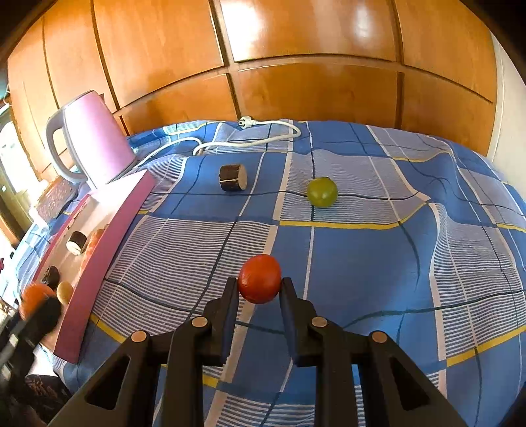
A gripper closing on the dark cut cylinder at [232, 177] needs an opening of about 1.4 inches.
Going straight from the green fruit at [322, 192] to the dark cut cylinder at [232, 177] covers 4.2 inches.
The red tomato-like fruit at [259, 279] is approximately 1.0 inches in width.
Weighing the red tomato-like fruit at [259, 279] against the green fruit at [322, 192] for camera distance, the nearer is the red tomato-like fruit.
Width-wise, the green fruit at [322, 192] comes in at 1.3 inches.
